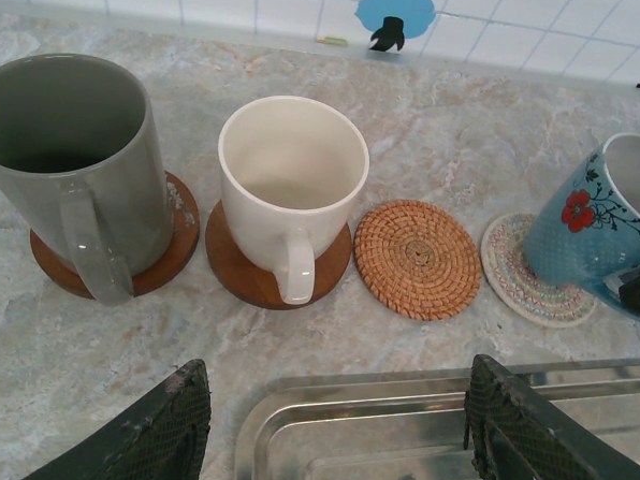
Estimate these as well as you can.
Q1. Does moving the grey mug seen at (70, 194) a short way to the right in the image take it farther from the blue cup?
A1. no

Q2. If the blue cup were moved farther out on its current side of the gripper, which way would it go in the image, right or left?
A2. right

Q3. If the gripper always grabs whichever remaining object is closest to the camera, would it grab the grey mug seen at (70, 194) earlier than the white mug seen at (294, 158)?
A3. yes

